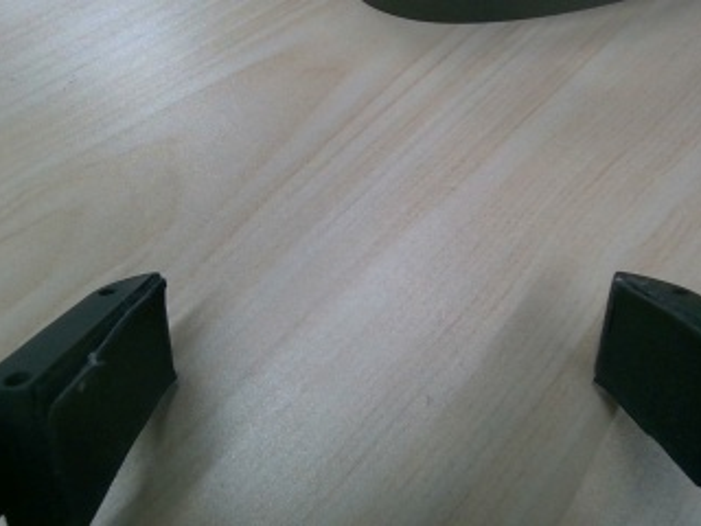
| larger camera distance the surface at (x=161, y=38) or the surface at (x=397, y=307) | The surface at (x=161, y=38) |
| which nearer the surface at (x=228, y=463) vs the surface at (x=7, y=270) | The surface at (x=228, y=463) |
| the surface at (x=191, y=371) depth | 11 cm |
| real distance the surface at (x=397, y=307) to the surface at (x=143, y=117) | 10 cm |
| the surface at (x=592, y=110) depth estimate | 14 cm |
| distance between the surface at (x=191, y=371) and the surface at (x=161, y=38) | 12 cm |
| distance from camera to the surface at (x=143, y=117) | 14 cm |
